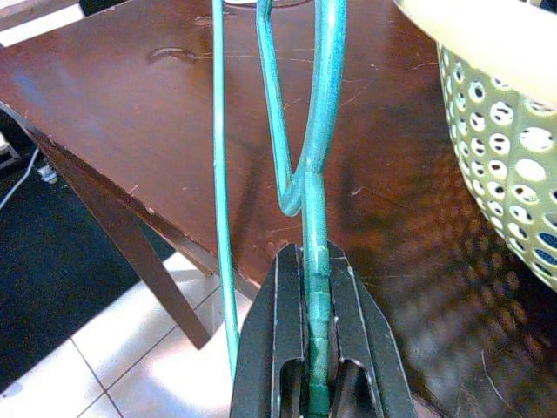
### Find the depth of the surface at (x=424, y=369). I need it in centimetres. Say it as you would aloud.
thirteen centimetres

### What's the depth to the surface at (x=44, y=358)? I need it in centimetres. Say it as you would aloud.
eighty-eight centimetres

### Please tell me whether the surface at (x=256, y=276) or the surface at (x=359, y=126) is farther from the camera.
the surface at (x=359, y=126)

